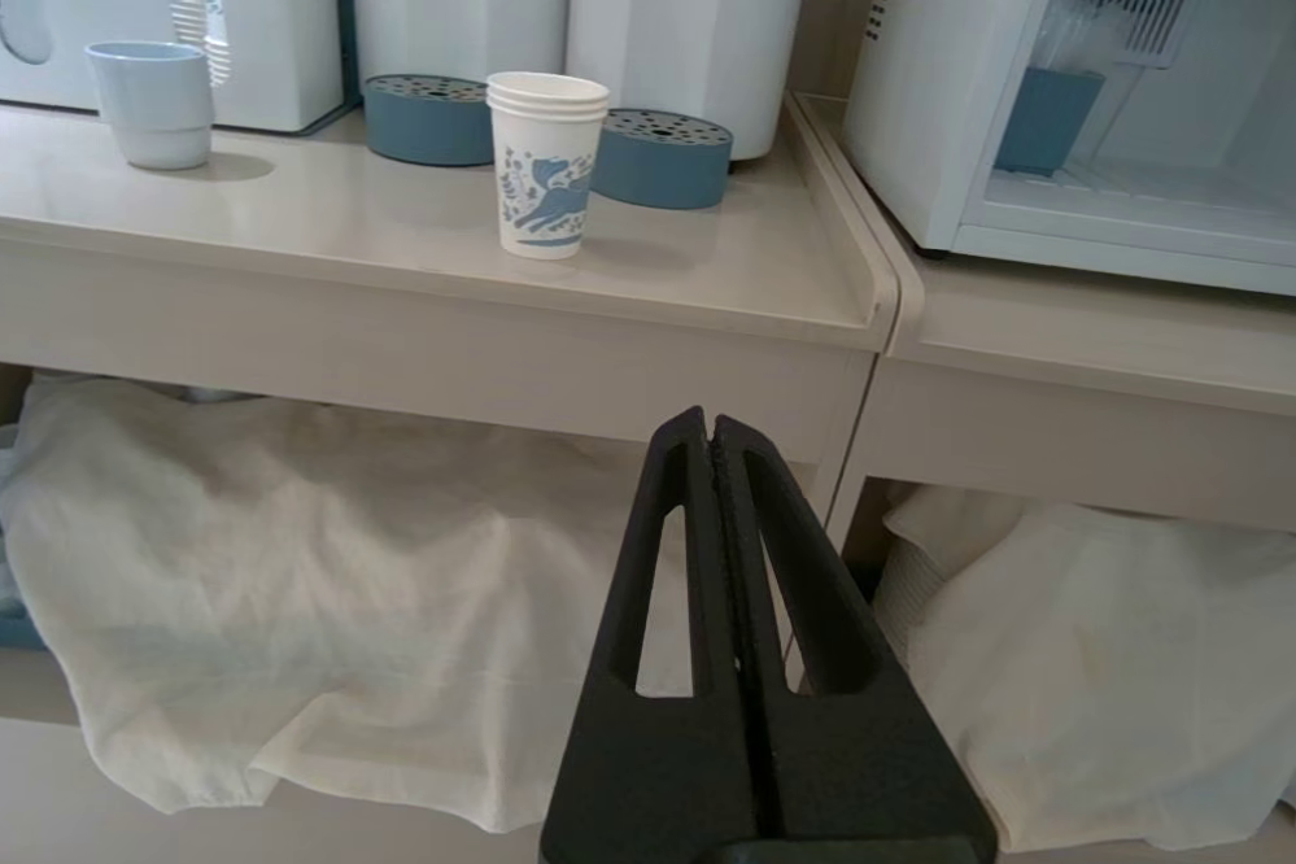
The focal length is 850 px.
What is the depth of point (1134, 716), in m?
0.79
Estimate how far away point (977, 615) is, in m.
0.76
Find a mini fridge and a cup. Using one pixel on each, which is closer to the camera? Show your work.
Mini fridge: at (946, 156), depth ≈ 58.5 cm
Cup: at (546, 165), depth ≈ 50.4 cm
Comparison: 50.4 < 58.5
Closer to the camera: cup
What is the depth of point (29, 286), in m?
0.53
